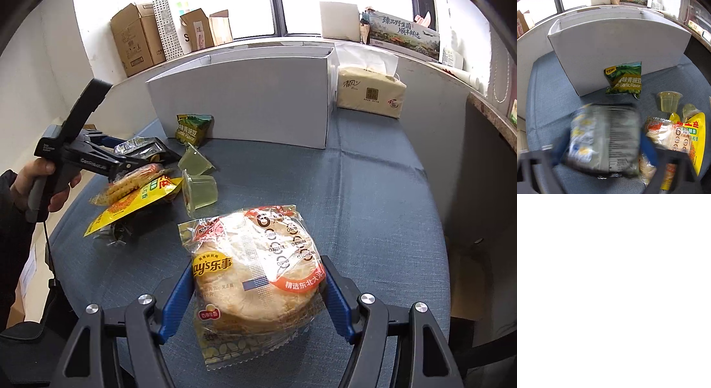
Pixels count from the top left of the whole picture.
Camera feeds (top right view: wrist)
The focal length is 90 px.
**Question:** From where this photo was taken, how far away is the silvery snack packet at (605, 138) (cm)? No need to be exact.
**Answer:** around 9 cm

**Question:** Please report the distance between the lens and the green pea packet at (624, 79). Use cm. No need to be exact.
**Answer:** around 14 cm

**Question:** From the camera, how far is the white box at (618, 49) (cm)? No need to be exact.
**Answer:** around 11 cm

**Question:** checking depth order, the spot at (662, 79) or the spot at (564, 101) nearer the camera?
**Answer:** the spot at (564, 101)

